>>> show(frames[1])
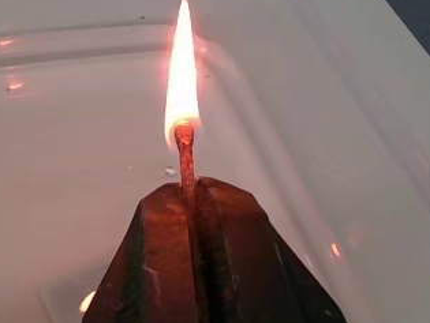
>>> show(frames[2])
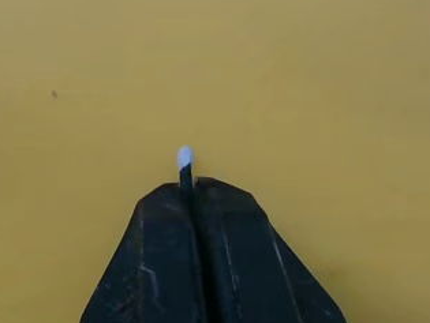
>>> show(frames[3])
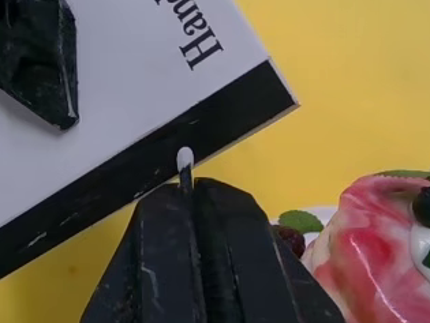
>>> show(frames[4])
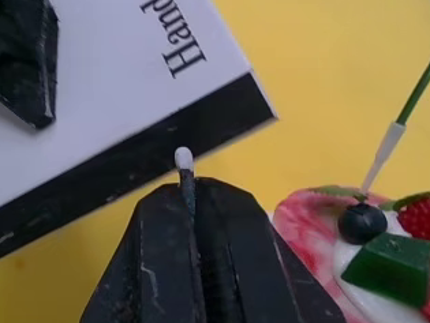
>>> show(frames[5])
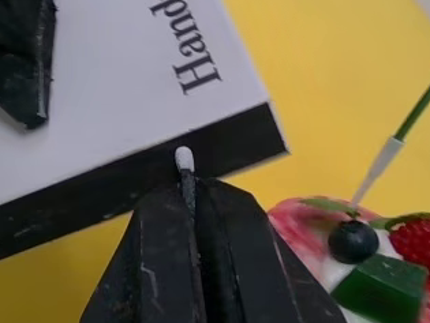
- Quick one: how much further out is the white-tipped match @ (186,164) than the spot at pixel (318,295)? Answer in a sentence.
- Depth-wise, the white-tipped match @ (186,164) exceeds the spot at pixel (318,295) by 31 millimeters.
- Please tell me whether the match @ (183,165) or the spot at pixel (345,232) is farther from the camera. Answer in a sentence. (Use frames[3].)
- Given the match @ (183,165) and the spot at pixel (345,232), the farther one from the lens is the spot at pixel (345,232).
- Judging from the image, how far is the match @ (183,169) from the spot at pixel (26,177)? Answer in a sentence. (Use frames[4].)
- The distance from the match @ (183,169) to the spot at pixel (26,177) is 35 millimeters.
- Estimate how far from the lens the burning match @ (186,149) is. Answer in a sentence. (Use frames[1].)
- The distance from the camera to the burning match @ (186,149) is 105 millimeters.
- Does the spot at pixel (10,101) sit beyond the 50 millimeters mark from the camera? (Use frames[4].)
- yes
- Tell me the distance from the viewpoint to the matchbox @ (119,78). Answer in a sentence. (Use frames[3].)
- Seen from the camera, the matchbox @ (119,78) lies at a depth of 117 millimeters.
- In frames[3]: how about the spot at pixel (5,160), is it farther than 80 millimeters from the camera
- yes
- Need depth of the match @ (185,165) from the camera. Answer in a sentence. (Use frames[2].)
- The distance from the camera to the match @ (185,165) is 101 millimeters.
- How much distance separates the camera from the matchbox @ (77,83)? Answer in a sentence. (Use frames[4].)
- The estimated depth of the matchbox @ (77,83) from the camera is 115 millimeters.
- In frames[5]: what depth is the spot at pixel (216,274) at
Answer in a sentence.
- The image puts the spot at pixel (216,274) at a depth of 72 millimeters.
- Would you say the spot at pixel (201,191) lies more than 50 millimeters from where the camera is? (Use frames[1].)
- yes
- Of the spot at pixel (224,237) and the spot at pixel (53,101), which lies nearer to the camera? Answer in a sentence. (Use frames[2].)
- For the spot at pixel (224,237) versus the spot at pixel (53,101), closer to the camera is the spot at pixel (224,237).
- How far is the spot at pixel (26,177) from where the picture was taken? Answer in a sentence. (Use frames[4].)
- The spot at pixel (26,177) has a depth from the camera of 110 millimeters.
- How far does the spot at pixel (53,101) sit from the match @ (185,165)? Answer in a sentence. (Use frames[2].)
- The match @ (185,165) and the spot at pixel (53,101) are 35 millimeters apart.
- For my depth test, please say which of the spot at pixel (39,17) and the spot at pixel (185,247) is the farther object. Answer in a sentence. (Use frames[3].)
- Given the spot at pixel (39,17) and the spot at pixel (185,247), the farther one from the lens is the spot at pixel (39,17).
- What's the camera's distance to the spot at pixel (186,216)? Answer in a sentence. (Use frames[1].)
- Along the camera's viewing axis, the spot at pixel (186,216) is 82 millimeters out.
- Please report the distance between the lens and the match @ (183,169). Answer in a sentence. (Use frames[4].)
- The distance between the camera and the match @ (183,169) comes out to 103 millimeters.
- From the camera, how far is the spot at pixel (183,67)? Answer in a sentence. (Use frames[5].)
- The distance between the camera and the spot at pixel (183,67) comes out to 112 millimeters.
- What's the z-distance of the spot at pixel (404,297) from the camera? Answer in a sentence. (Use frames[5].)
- Looking through the camera, the spot at pixel (404,297) is about 160 millimeters away.
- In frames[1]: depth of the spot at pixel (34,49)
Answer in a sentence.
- The distance between the camera and the spot at pixel (34,49) comes out to 176 millimeters.
